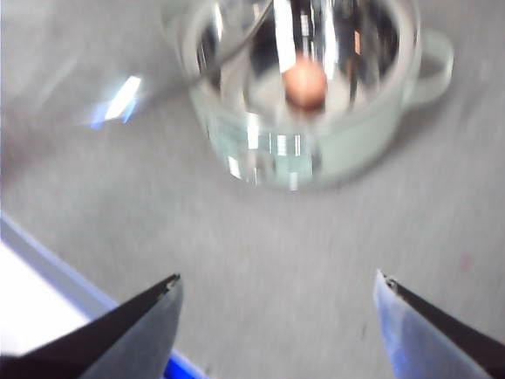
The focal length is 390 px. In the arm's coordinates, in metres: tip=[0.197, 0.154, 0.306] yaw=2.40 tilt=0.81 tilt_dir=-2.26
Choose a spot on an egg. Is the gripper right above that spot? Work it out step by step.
Egg: at (305, 83)
Going straight down, the gripper lands at: (298, 356)
Gap right in the picture ≈ 0.011 m
Gap up in the picture ≈ 0.299 m
Picture right, in the arm's axes = (cos(yaw), sin(yaw)) = (cos(2.40), sin(2.40)) = (-0.737, 0.675)
Picture up, in the arm's axes = (-sin(yaw), cos(yaw)) = (-0.675, -0.737)
Move = gap right × picture right + gap up × picture up = 0.011 × (-0.737, 0.675) + 0.299 × (-0.675, -0.737) = (-0.210, -0.213) m
New position = tip + move = (0.197, 0.154) + (-0.210, -0.213) = (-0.013, -0.059) m
Distance to move = √((-0.210)² + (-0.213)²) = 0.299 m
Lined up (within 0.02 m)? 0.299 ≥ 0.02, so no
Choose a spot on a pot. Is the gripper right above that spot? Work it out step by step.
Pot: at (349, 131)
Going straight down, the gripper lands at: (298, 356)
Gap right in the picture ≈ 0.050 m
Gap up in the picture ≈ 0.181 m
Picture right, in the arm's axes = (cos(yaw), sin(yaw)) = (cos(2.40), sin(2.40)) = (-0.737, 0.675)
Picture up, in the arm's axes = (-sin(yaw), cos(yaw)) = (-0.675, -0.737)
Move = gap right × picture right + gap up × picture up = 0.050 × (-0.737, 0.675) + 0.181 × (-0.675, -0.737) = (-0.159, -0.100) m
New position = tip + move = (0.197, 0.154) + (-0.159, -0.100) = (0.038, 0.054) m
Distance to move = √((-0.159)² + (-0.100)²) = 0.188 m
Lined up (within 0.02 m)? 0.188 ≥ 0.02, so no
